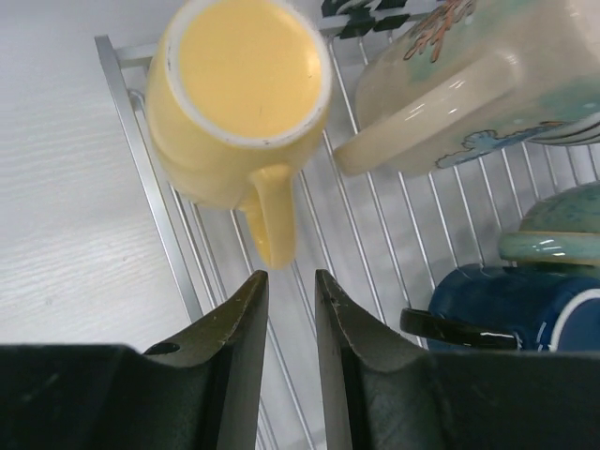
The approach-axis offset between the TCP and the teal-green cup @ <557, 238> is 5.5 centimeters.
In the pointing direction, the distance still to close between the jaws and the dark blue cup @ <492, 308> is 1.8 centimeters.
To grasp the small yellow cup @ <238, 89>, the jaws have to slide left.
Seen from the wrist camera, the dark blue cup @ <492, 308> is offset from the fingertips by 11.4 centimeters right.
The side of the gripper that the teal-green cup @ <557, 238> is on is the right.
The forward distance from the fingertips along the tool axis to the small yellow cup @ <238, 89> is 3.1 centimeters.
